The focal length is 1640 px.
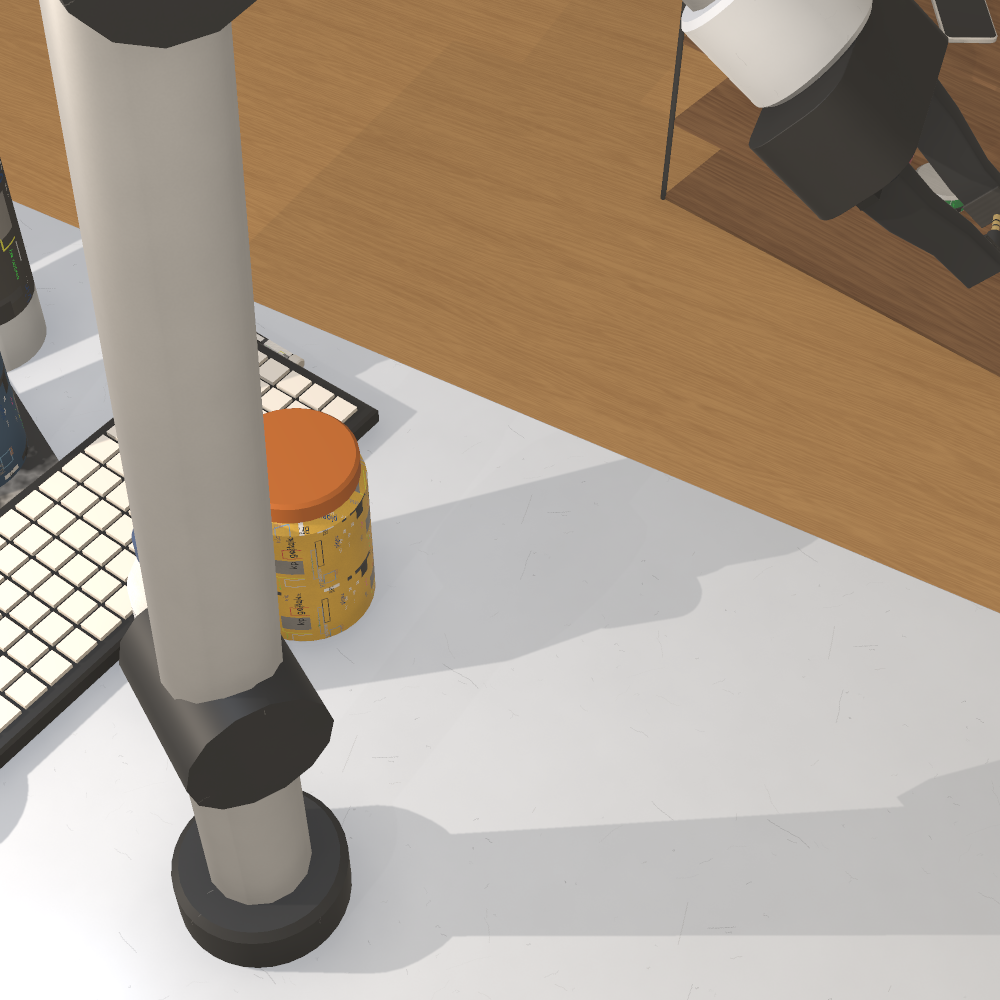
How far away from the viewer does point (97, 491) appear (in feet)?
3.254

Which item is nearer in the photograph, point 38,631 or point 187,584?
point 187,584

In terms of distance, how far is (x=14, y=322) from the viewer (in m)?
1.057

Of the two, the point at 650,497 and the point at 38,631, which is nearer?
the point at 38,631

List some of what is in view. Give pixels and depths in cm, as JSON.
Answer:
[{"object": "jar", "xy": [318, 523], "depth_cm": 86.6}]

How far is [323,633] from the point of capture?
934 mm

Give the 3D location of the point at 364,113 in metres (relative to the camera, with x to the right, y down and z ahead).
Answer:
(-0.222, -0.634, 2.683)

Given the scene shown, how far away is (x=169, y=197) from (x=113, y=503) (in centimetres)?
54.0

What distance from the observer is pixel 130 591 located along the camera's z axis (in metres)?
0.852

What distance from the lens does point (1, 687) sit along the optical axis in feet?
2.951

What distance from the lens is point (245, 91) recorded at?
2717 millimetres

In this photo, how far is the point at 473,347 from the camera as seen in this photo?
2.334 m

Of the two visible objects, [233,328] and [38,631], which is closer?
[233,328]

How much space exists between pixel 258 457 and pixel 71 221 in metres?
2.043

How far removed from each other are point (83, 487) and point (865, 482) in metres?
1.397

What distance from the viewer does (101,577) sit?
949 millimetres

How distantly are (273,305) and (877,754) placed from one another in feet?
5.365

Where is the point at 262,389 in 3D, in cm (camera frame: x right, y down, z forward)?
(-15.2, -7.1, 104.8)
